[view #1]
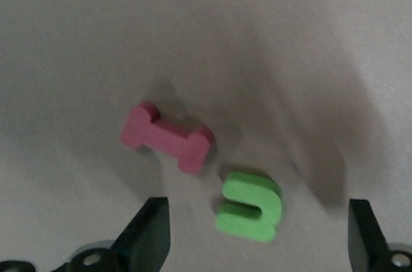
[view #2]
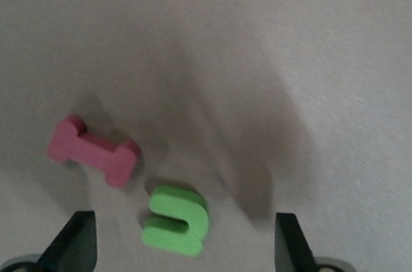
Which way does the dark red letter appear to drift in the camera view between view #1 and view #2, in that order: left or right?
left

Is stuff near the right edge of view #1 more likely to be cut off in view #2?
no

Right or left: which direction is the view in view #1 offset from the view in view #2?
left

